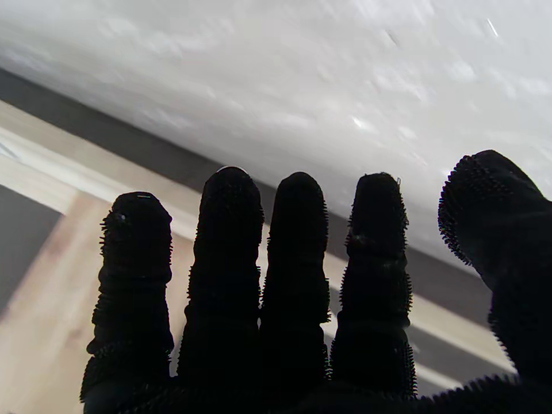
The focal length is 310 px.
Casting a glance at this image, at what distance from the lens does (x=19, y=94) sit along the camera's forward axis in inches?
16.46

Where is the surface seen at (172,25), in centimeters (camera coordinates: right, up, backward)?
(-6.4, 11.2, -19.5)

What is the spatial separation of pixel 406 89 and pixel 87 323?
420 mm

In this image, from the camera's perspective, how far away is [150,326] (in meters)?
0.10

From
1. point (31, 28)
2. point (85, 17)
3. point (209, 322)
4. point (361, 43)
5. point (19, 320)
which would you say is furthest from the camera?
point (19, 320)

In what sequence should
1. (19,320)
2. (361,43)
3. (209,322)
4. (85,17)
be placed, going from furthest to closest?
(19,320) → (85,17) → (361,43) → (209,322)

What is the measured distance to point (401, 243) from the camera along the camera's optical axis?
0.335 feet

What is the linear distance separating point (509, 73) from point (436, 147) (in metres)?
0.07

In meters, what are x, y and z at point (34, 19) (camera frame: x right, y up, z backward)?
(-0.197, 0.153, -0.255)

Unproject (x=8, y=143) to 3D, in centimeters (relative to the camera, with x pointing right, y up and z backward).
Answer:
(-35.1, 8.3, -40.9)

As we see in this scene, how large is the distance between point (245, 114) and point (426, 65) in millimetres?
157

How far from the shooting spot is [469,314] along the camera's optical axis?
0.44m

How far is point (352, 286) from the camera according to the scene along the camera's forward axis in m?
0.10

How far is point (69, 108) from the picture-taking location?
0.42 m

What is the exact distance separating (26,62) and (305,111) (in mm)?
350

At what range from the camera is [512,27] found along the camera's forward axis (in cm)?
11.6

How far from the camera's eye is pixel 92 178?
41.3 centimetres

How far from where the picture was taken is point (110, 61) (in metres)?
0.28

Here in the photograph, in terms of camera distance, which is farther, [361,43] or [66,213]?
[66,213]

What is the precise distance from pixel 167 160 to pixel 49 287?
8.35 inches

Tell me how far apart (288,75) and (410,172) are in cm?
12.7

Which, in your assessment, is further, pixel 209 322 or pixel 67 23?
pixel 67 23

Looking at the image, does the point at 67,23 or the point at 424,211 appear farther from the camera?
the point at 424,211
